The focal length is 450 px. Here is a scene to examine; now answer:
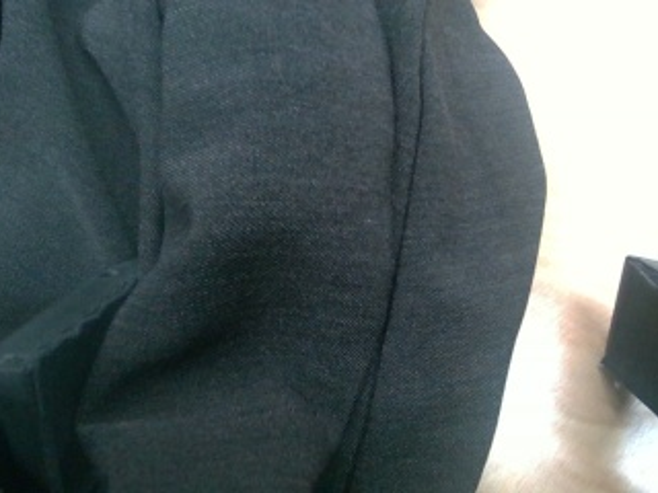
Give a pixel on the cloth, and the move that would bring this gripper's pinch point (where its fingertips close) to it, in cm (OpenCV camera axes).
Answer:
[274, 206], offset (-2.2, -1.3, -4.1)

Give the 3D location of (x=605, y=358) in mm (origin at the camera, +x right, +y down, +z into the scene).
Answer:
(59, 24, 93)

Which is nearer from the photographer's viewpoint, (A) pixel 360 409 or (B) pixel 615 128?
(A) pixel 360 409

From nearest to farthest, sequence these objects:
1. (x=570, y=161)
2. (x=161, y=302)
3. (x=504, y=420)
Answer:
(x=161, y=302)
(x=504, y=420)
(x=570, y=161)

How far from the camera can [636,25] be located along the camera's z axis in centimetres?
13.1

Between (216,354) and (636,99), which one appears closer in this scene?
(216,354)

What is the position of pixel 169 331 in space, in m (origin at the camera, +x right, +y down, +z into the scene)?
(-0.024, 0.013, 0.069)

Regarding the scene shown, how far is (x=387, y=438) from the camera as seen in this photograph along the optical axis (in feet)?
0.239

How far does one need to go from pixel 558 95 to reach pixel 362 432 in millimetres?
105

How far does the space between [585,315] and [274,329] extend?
0.070 meters

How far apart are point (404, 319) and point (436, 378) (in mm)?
11

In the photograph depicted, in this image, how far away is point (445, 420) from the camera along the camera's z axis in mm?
74

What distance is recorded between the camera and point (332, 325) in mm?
74

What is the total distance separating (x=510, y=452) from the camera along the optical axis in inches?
3.46

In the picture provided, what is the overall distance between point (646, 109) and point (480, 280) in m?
0.083

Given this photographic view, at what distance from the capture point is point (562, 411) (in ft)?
0.296

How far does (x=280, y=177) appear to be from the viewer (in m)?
0.071

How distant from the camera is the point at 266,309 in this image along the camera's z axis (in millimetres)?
74
